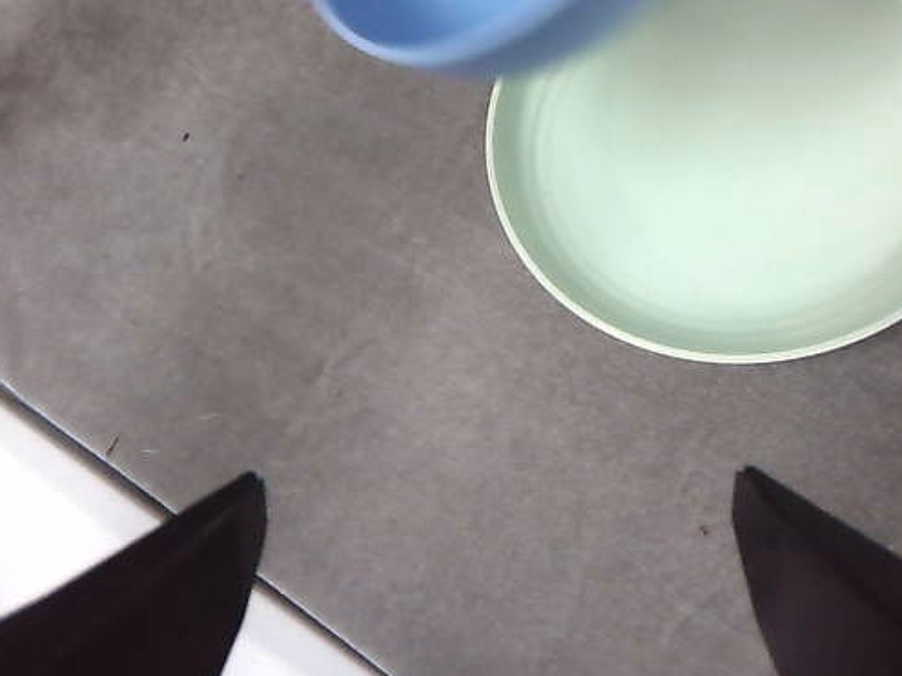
Q: Would a small pan to the left move the green plate at (746, 183) closer to the edge of the picture?
A: yes
Q: Is the pixel column number of the green plate at (746, 183) lower than that of the image's centre column?
A: no
